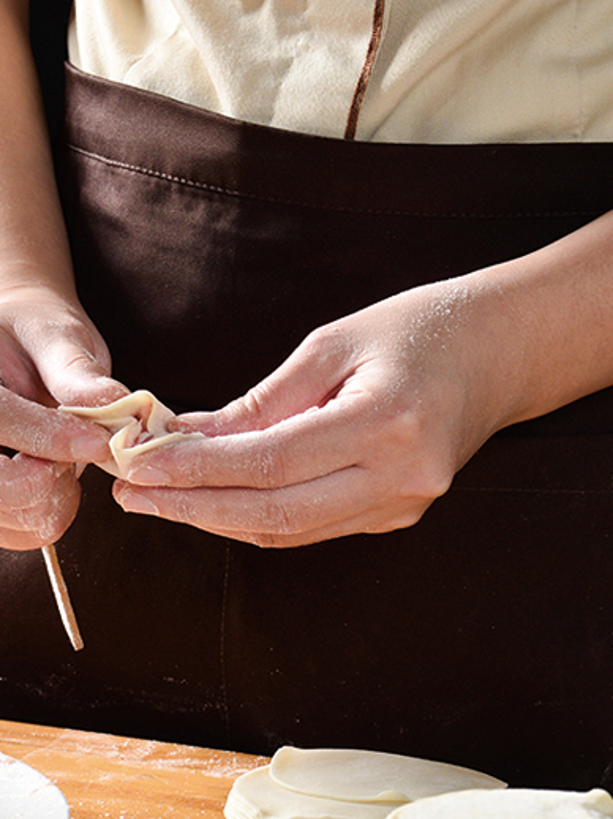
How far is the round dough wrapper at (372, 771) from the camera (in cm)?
181.1
